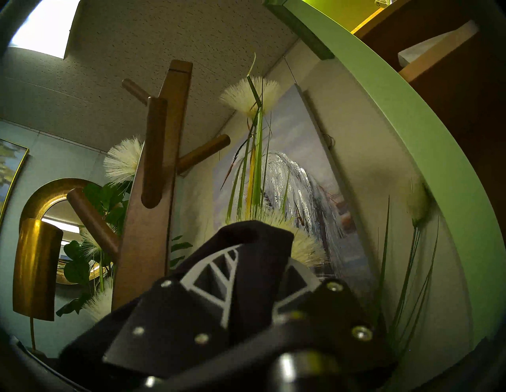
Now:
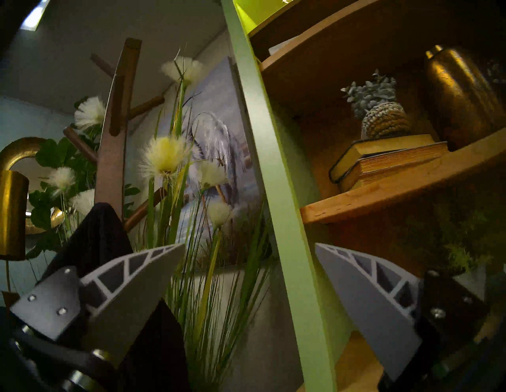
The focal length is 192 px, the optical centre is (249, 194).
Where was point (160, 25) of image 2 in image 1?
[211, 57]
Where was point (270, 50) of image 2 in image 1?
[402, 55]
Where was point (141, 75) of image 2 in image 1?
[194, 116]
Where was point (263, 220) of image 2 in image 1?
[381, 319]
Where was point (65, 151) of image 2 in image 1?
[109, 198]
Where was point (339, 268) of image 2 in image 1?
on the gripper
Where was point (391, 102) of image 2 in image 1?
out of view
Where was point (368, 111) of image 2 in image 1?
out of view
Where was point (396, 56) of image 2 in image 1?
out of view
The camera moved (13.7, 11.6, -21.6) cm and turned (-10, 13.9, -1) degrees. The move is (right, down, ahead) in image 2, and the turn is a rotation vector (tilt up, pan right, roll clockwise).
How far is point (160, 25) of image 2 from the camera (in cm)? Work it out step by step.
Same point in image 1: (211, 57)
Lens distortion: too large to triangulate
Depth by eye ~ 102.6 cm
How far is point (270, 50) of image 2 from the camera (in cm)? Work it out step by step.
Same point in image 1: (402, 55)
Lens distortion: too large to triangulate
Depth by eye ~ 47.1 cm
